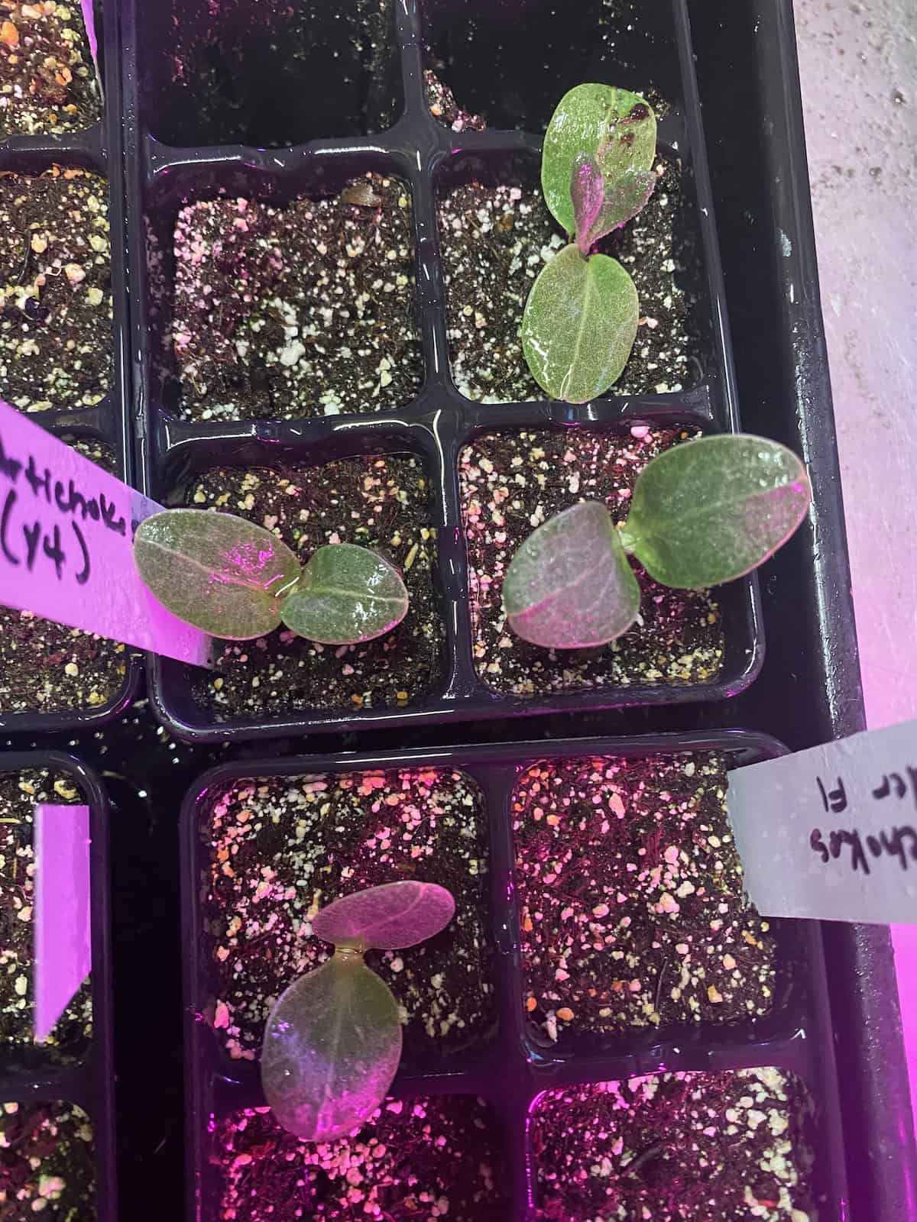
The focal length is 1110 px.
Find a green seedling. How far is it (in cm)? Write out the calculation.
Pixel: (588, 211)
Edge pixels: (571, 402), (608, 87)
Apparent size = sqrt((608 - 571)^2 + (402 - 87)^2) = 317 px
True size: about 4.8 cm
Depth = focal length * true size / apparent size = 1110 * 4.8 / 317 = 16.8 cm
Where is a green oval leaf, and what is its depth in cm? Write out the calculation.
Pixel: (330, 1049)
Edge pixels: (306, 1139), (358, 956)
Apparent size = sqrt((358 - 306)^2 + (1139 - 956)^2) = 190 px
True size: about 2.6 cm
Depth = focal length * true size / apparent size = 1110 * 2.6 / 190 = 15.2 cm
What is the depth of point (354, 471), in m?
0.180
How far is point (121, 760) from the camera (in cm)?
17.7
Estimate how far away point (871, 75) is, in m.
0.201
